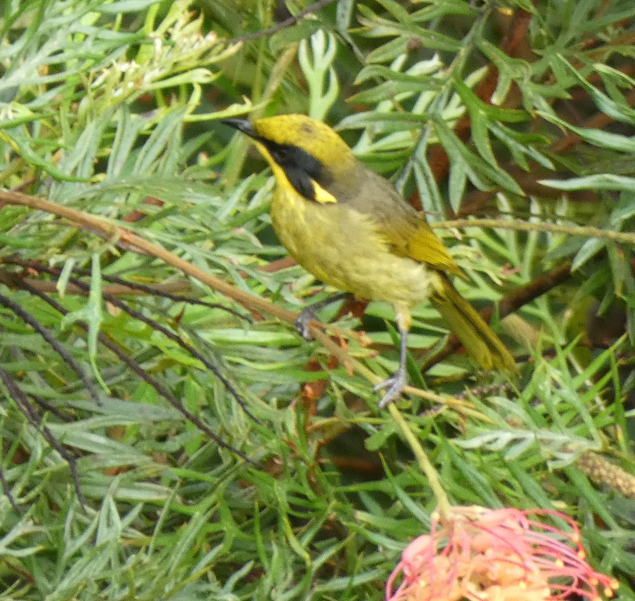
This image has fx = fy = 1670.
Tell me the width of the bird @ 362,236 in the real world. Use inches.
2.6
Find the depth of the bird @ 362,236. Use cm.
71.3
